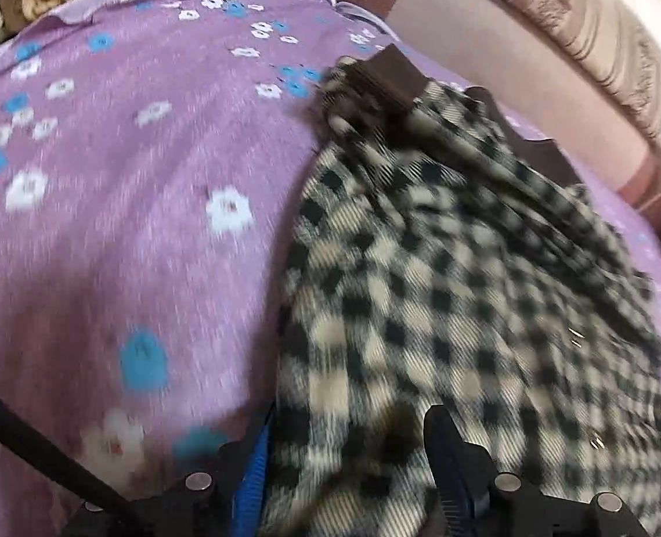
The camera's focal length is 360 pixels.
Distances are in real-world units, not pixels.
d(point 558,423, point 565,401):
19 millimeters.
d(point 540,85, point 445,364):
636 millimeters.
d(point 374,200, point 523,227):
114 millimeters.
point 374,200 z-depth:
197 millimeters.
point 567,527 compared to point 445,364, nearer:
Point 567,527.
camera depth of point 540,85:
526 millimeters.
